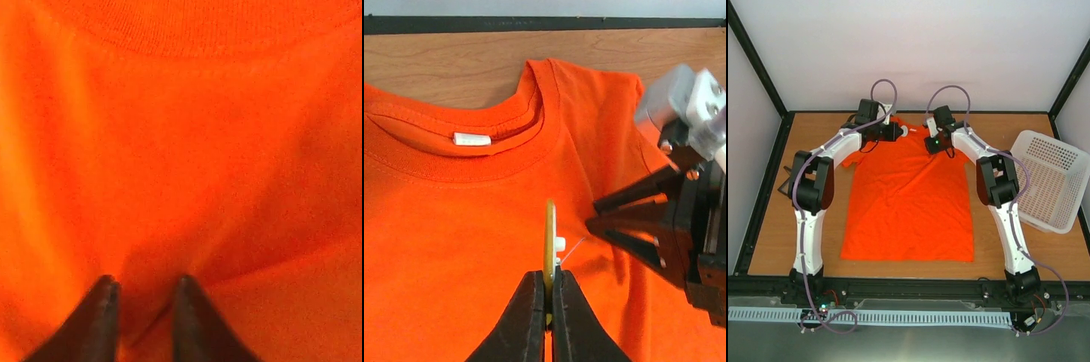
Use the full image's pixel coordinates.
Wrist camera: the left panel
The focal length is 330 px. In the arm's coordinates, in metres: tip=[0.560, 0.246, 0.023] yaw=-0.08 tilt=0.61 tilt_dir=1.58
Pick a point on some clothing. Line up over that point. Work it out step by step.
Clothing: at (211, 142)
Going straight down, the gripper lands at: (148, 287)
Gap right in the image ≈ 0.019 m
Gap up in the image ≈ 0.042 m
Image right, in the arm's axes = (cos(yaw), sin(yaw)) = (cos(-0.08), sin(-0.08)) = (0.997, -0.080)
Image up, in the arm's axes = (-sin(yaw), cos(yaw)) = (0.080, 0.997)
Move = gap right × image right + gap up × image up = 0.019 × (0.997, -0.080) + 0.042 × (0.080, 0.997) = (0.022, 0.040) m
Target = tip + move = (0.560, 0.246) + (0.022, 0.040) = (0.582, 0.286) m
Length of the move = √(0.022² + 0.040²) = 0.046 m
Lined up before moving (within 0.02 m)? 0.046 ≥ 0.02, so no
